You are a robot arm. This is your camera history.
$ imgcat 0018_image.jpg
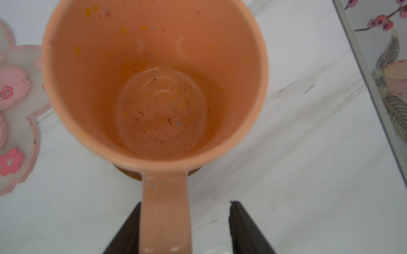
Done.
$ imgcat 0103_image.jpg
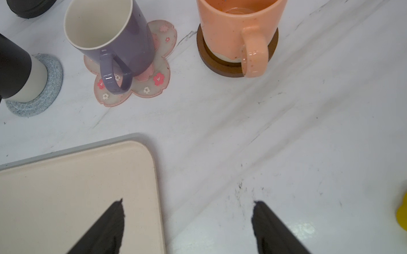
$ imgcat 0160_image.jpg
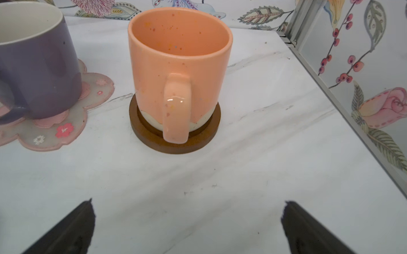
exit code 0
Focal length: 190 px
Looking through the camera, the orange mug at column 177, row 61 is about 0.129 meters away.
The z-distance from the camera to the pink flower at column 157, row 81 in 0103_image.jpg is 0.267 meters.
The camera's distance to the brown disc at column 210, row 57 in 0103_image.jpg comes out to 0.255 meters.
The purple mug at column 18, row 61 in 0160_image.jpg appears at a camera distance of 0.142 meters.
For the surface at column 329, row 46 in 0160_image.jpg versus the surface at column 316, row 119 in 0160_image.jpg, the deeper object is the surface at column 329, row 46 in 0160_image.jpg.
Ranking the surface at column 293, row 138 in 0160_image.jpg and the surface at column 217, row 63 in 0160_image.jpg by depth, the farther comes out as the surface at column 293, row 138 in 0160_image.jpg.
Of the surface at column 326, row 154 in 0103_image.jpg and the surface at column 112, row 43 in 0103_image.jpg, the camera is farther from the surface at column 326, row 154 in 0103_image.jpg.
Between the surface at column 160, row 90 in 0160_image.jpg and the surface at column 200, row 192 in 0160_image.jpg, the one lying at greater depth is the surface at column 200, row 192 in 0160_image.jpg.
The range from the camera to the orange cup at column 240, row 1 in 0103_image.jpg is 0.241 meters.
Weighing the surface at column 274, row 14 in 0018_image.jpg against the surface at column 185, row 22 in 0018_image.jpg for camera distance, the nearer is the surface at column 185, row 22 in 0018_image.jpg.
